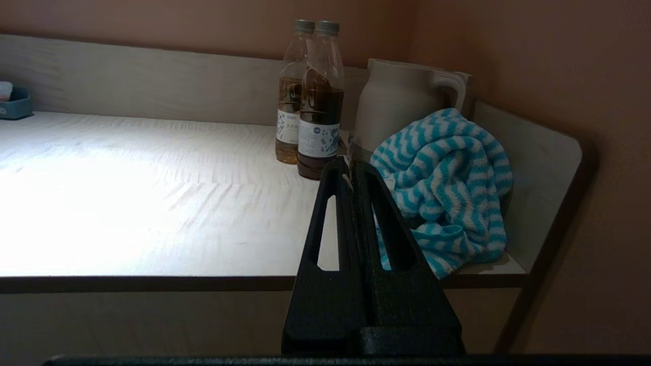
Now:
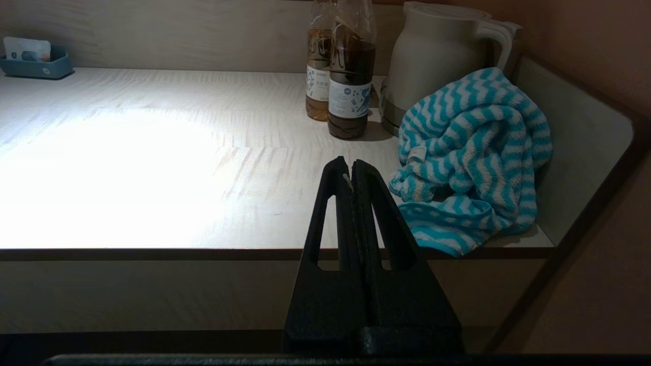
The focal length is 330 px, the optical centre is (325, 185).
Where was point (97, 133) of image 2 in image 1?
[49, 167]
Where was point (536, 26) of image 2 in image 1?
[484, 77]
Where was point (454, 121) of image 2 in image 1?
[420, 151]
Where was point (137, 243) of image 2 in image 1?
[76, 270]
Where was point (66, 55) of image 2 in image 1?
[28, 97]
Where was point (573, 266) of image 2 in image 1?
[547, 293]
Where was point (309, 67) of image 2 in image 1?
[280, 111]
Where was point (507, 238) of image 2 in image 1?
[480, 266]
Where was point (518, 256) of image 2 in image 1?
[493, 285]
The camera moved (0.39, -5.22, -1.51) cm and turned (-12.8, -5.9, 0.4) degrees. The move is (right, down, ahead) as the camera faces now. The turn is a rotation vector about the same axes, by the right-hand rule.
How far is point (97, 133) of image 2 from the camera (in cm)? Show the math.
Match in image 1: (49, 167)
Lens distortion: small
With the camera's turn undone = (49, 167) rotated by (12.8, 5.9, -0.4) degrees = (94, 97)
Parallax in y = 97 − 133 = -36 px
Pixels from centre = 97 − 185 = -88 px
Depth = (focal length × move down − pixels from centre × move ahead) ÷ parallax = (330 × (-5.22) − (-88) × (-1.51)) ÷ (-36) = (-1722.6 − 132.88) ÷ (-36) = -1855.48 ÷ (-36) = 51.5 cm
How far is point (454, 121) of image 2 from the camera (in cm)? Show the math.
Match in image 1: (420, 151)
Lens distortion: small
With the camera's turn undone = (420, 151) rotated by (12.8, 5.9, -0.4) degrees = (464, 70)
Parallax in y = 70 − 121 = -51 px
Pixels from centre = 70 − 185 = -115 px
Depth = (focal length × move down − pixels from centre × move ahead) ÷ parallax = (330 × (-5.22) − (-115) × (-1.51)) ÷ (-51) = (-1722.6 − 173.65) ÷ (-51) = -1896.25 ÷ (-51) = 37.2 cm
